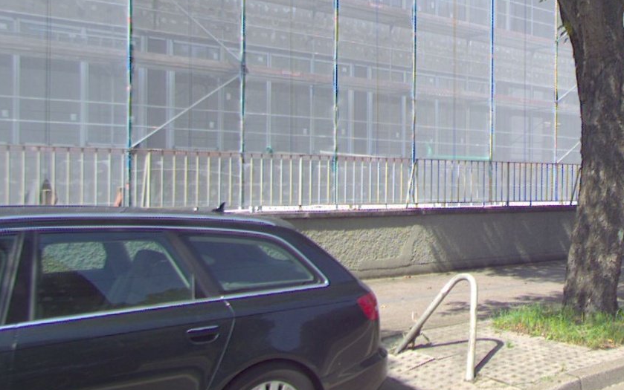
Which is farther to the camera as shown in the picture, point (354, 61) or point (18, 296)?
point (354, 61)

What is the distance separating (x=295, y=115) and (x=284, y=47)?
2475mm

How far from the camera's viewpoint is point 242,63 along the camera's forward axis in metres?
17.6

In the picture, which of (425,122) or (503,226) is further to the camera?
(425,122)

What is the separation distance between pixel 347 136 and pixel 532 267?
8.34 meters

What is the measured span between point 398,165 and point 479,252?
897cm

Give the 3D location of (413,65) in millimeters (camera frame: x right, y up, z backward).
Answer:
(3134, 3816, -22334)

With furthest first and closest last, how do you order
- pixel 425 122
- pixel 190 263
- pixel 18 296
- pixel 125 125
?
pixel 425 122, pixel 125 125, pixel 18 296, pixel 190 263

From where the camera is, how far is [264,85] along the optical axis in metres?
17.9

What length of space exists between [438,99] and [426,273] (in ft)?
34.8

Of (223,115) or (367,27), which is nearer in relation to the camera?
(223,115)

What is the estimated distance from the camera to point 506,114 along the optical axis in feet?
73.0

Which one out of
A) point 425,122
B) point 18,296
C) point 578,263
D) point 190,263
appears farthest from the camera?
point 425,122

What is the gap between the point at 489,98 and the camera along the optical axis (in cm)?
2189

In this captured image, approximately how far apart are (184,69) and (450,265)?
28.7 ft

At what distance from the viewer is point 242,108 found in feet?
57.8

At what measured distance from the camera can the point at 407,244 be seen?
1078 cm

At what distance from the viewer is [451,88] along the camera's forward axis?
21061mm

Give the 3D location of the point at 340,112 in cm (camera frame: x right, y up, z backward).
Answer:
(76, 203, -1906)

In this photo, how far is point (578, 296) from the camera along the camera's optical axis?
7110mm

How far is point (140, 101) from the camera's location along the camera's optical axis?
59.1 feet

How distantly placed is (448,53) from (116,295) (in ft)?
63.9

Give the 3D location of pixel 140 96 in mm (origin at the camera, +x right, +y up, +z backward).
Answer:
(-3854, 2194, -17989)
